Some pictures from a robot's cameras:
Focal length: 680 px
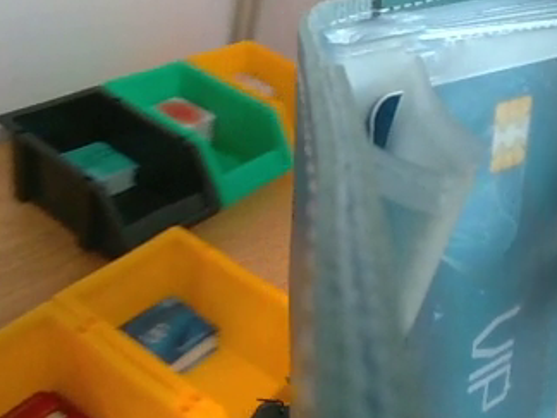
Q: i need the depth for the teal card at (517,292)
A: Roughly 0.112 metres.
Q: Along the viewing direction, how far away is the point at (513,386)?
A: 0.122 metres or so.
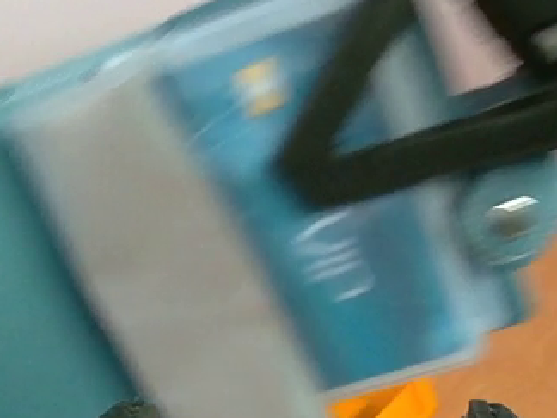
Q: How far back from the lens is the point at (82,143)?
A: Roughly 0.149 metres.
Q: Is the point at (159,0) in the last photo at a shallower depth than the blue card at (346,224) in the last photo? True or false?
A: False.
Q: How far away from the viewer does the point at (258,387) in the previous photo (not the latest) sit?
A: Maybe 0.510 metres.
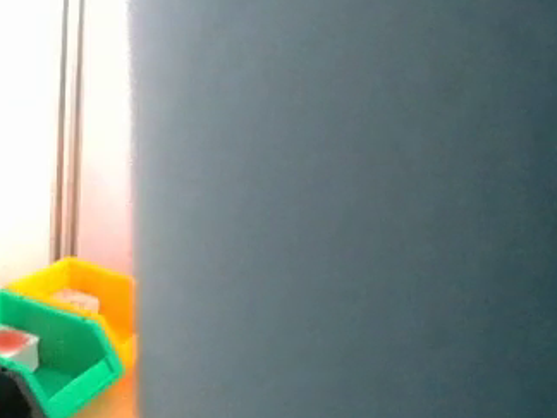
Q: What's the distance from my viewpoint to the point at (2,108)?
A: Maybe 0.834 metres.
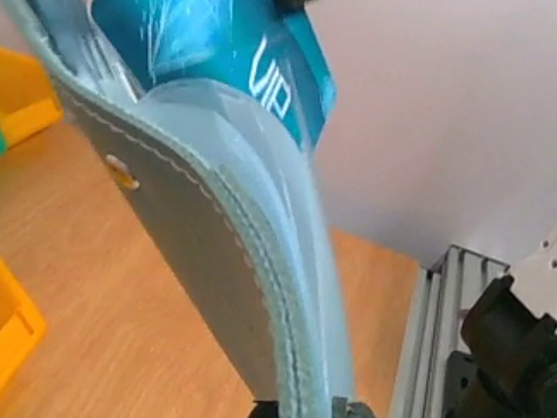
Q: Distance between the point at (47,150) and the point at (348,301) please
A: I get 0.384 metres.
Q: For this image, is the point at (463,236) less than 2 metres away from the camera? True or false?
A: True.
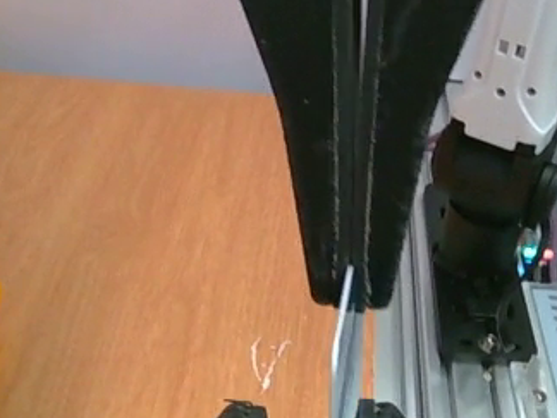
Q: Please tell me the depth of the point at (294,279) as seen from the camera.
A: It's about 0.539 metres away.
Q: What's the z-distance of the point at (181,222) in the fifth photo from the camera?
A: 0.587 metres, roughly.
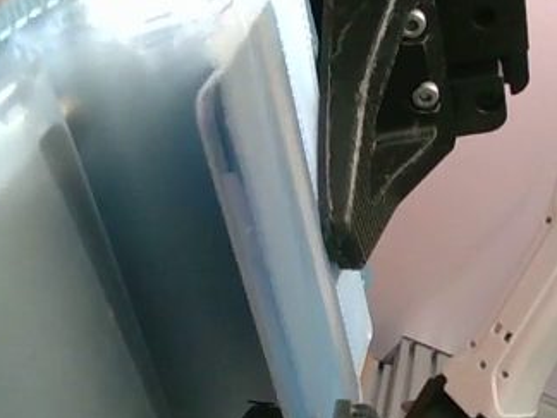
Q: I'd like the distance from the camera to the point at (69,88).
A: Somewhere near 0.082 metres.
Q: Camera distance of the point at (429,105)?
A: 0.172 metres.
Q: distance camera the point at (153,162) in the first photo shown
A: Maybe 0.668 metres.
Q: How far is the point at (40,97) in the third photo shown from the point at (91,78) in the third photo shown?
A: Estimated: 0.071 metres.
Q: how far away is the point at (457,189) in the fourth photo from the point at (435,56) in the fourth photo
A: About 0.165 metres apart.
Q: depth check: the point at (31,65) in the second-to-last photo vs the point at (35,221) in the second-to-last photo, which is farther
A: the point at (31,65) in the second-to-last photo
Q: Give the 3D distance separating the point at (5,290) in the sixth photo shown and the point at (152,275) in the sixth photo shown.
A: Somewhere around 0.024 metres.
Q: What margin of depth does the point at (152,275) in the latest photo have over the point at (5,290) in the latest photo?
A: 0.022 metres more distance.
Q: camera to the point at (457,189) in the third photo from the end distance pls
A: Around 0.796 metres.
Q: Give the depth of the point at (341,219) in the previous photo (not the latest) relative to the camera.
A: It's 0.099 metres away.
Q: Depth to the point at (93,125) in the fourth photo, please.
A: Roughly 0.096 metres from the viewpoint.
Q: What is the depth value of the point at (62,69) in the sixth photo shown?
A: That's 0.081 metres.
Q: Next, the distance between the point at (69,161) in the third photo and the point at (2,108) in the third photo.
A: 0.132 metres
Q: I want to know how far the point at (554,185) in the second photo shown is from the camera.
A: Roughly 0.145 metres from the viewpoint.
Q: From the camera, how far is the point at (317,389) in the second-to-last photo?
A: About 0.460 metres.
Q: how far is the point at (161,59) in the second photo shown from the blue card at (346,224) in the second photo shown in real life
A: Around 0.056 metres, point to point.
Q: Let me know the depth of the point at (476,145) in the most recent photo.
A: The point at (476,145) in the most recent photo sits about 0.759 metres away.
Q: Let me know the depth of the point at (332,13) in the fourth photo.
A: I'd estimate 0.738 metres.
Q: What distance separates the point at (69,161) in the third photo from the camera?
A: Depth: 0.943 metres.
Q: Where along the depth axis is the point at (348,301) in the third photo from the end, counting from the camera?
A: It's about 0.686 metres away.
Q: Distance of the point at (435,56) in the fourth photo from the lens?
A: It's roughly 0.732 metres from the lens.
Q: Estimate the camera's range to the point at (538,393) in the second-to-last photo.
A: About 0.455 metres.
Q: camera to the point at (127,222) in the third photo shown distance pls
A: It's about 0.956 metres away.
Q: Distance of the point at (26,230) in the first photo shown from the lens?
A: It's 0.613 metres away.
